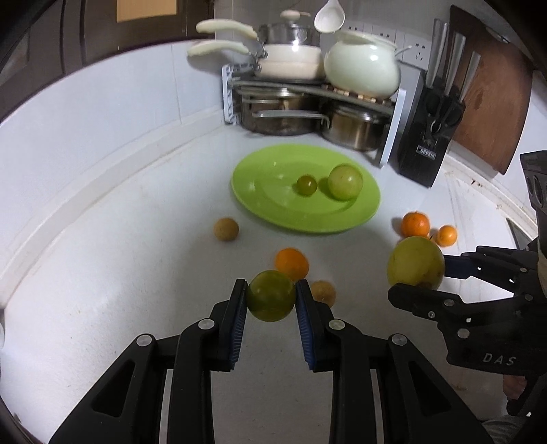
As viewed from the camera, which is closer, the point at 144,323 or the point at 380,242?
the point at 144,323

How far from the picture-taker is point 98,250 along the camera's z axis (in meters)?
0.221

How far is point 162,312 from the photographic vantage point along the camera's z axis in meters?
0.177

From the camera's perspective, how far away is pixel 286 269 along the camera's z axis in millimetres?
189

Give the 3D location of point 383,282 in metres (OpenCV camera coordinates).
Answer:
(0.122, 0.056, 0.202)

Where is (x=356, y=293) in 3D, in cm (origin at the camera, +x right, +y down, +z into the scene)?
(8.6, 6.3, 19.6)

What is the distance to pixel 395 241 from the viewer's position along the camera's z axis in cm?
24.3

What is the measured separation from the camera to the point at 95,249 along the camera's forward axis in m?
0.222

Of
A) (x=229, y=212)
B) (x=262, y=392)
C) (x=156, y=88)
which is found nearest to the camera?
(x=262, y=392)

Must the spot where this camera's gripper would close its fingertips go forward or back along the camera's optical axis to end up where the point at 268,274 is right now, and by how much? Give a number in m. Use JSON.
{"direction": "back", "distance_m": 0.018}

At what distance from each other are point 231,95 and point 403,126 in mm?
467

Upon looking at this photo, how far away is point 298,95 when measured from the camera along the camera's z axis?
365mm

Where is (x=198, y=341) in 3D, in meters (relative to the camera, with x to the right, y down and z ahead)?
(-0.026, 0.039, 0.065)

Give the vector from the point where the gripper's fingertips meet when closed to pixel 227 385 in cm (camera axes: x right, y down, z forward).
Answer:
(-3.5, 9.1, 0.6)

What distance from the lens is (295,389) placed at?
0.135m

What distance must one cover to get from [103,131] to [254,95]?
1.015 ft

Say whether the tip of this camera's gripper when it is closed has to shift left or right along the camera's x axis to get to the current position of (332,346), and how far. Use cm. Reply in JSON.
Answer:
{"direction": "right", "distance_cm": 2.3}

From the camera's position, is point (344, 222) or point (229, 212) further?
point (229, 212)

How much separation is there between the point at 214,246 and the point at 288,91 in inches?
13.45

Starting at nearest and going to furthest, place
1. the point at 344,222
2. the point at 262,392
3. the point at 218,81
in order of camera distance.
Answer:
the point at 262,392 < the point at 344,222 < the point at 218,81

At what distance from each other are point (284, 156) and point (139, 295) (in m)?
0.311

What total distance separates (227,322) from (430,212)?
1.209 ft

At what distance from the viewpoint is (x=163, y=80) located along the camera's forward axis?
11.98 inches

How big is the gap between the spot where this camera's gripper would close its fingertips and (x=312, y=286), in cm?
6.4

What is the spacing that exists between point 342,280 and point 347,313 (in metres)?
0.037

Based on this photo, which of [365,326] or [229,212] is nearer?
[365,326]

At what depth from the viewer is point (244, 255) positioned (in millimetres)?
227
